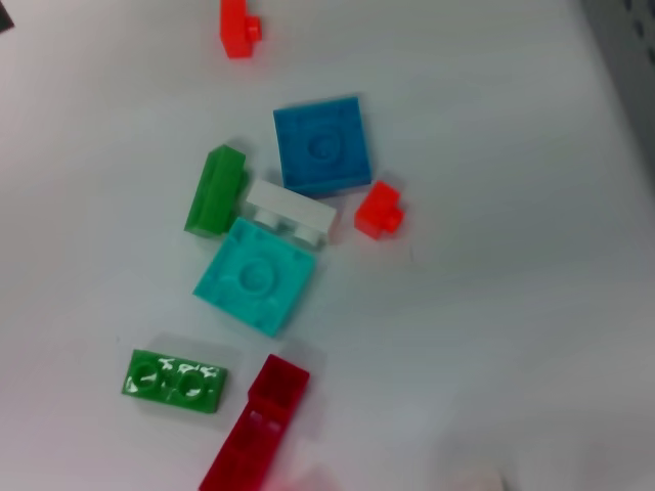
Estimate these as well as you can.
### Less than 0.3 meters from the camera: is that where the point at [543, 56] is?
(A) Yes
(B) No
A

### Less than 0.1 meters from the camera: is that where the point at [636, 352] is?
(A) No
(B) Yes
A

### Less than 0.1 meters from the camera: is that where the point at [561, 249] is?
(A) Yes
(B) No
B

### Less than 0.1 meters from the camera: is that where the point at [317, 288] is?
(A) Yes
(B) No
B

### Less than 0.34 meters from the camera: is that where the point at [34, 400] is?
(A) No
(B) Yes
B

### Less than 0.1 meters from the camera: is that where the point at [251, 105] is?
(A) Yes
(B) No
B

